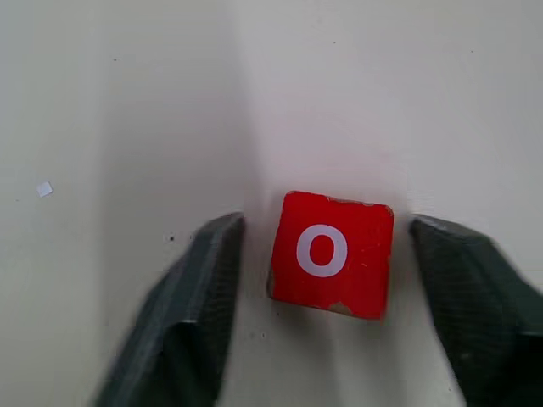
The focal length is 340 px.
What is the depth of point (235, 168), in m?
0.109
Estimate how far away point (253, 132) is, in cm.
11.1
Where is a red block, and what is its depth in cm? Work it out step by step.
Pixel: (333, 245)
Opposite edges: (274, 245), (388, 263)
Size in pixels = √((388 − 274)² + (263 − 245)²) = 115 px
Actual size ≈ 3.1 cm
Distance = focal length × actual size ÷ size in pixels = 340 × 3.1 ÷ 115 = 9.2 cm
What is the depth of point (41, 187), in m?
0.112
